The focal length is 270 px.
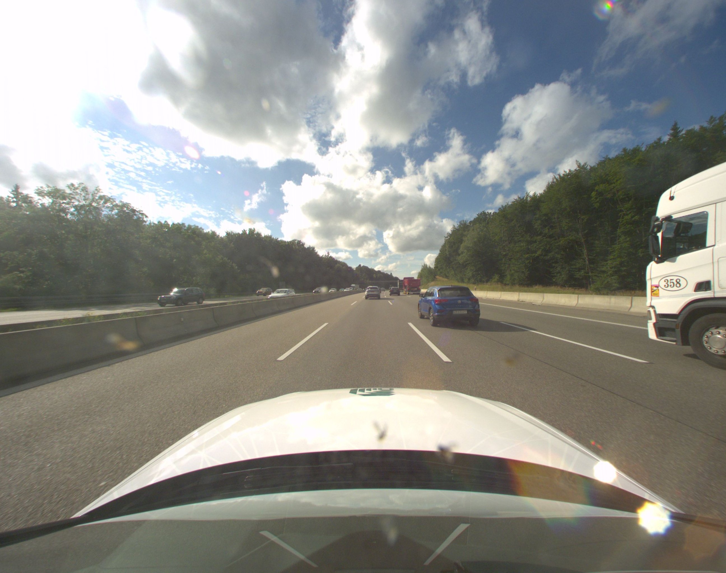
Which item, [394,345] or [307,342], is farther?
[307,342]

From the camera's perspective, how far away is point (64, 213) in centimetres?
3235

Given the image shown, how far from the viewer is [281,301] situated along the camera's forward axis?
740 inches

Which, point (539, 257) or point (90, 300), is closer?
point (90, 300)

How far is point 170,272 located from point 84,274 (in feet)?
43.4

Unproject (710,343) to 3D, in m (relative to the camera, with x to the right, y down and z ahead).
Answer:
(6.18, 1.05, 4.91)

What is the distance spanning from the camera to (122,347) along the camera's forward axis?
6776mm

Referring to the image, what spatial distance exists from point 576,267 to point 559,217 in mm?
10288

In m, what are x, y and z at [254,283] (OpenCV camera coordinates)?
(-30.36, -0.50, 72.80)

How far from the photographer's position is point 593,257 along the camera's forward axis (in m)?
45.6

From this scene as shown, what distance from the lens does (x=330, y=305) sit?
908 inches

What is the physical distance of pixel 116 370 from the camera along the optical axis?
206 inches

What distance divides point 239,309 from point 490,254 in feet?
241

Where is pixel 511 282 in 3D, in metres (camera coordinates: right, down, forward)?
(30.78, -0.46, 58.42)

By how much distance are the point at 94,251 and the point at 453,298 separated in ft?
154

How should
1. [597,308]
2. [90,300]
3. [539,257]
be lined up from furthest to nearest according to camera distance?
1. [539,257]
2. [90,300]
3. [597,308]

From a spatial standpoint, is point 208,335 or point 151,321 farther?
point 208,335

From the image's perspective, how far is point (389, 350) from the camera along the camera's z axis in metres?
6.41

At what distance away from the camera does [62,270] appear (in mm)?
34842

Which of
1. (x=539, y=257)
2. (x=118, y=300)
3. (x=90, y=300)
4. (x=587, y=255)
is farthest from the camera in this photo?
(x=539, y=257)

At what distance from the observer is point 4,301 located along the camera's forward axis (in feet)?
80.2

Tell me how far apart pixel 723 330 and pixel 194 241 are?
5796 cm

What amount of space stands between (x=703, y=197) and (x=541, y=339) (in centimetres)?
422
